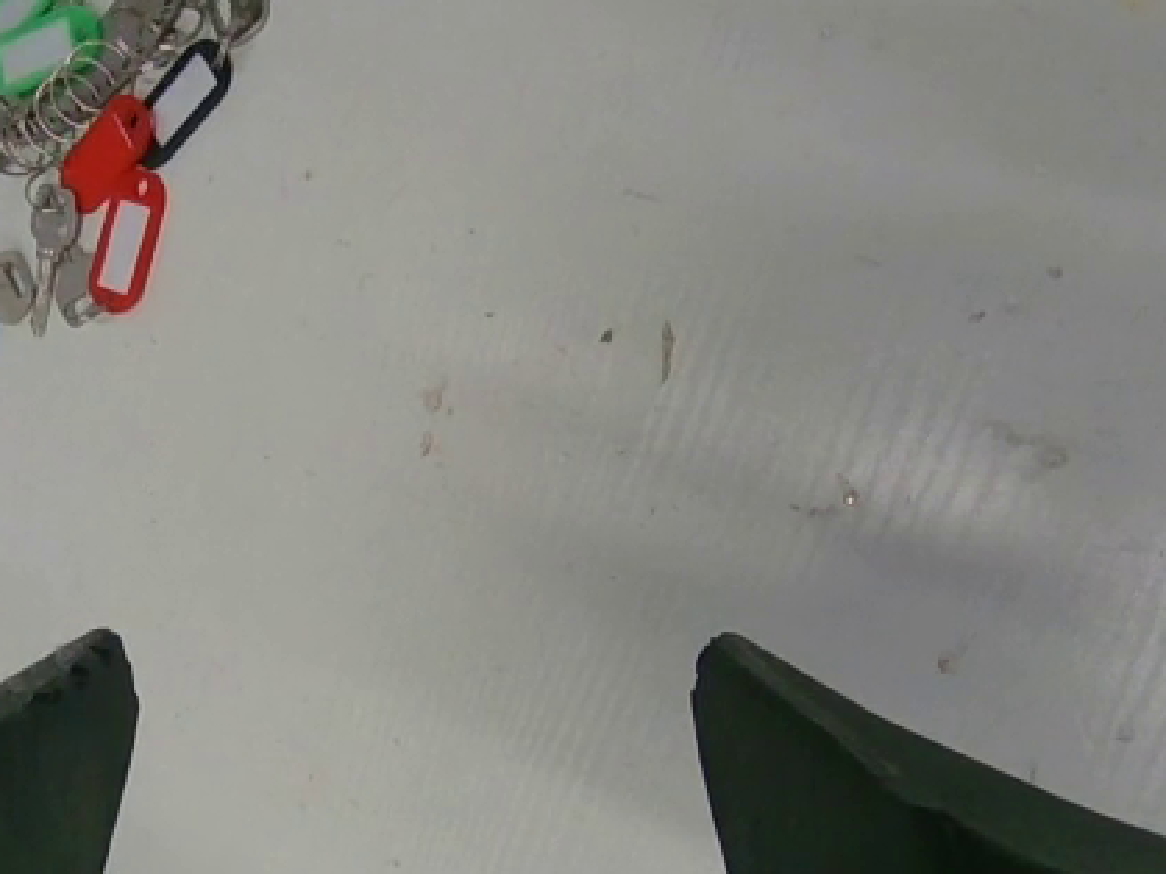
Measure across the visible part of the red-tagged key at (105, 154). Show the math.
Actual size ≈ 4.0 cm
Endpoints: (76, 193), (146, 103)
Size in the image = sqrt((146 - 76)^2 + (193 - 103)^2) = 114 px
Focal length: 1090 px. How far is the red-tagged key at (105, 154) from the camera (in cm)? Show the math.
Depth = focal length * actual size / size in the image = 1090 * 4.0 / 114 = 38.2 cm
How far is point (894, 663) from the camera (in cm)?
24.6
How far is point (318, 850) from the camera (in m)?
0.331
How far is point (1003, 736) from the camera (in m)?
0.236
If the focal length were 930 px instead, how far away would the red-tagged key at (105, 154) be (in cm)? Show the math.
Depth = focal length * actual size / size in the image = 930 * 4.0 / 114 = 32.6 cm
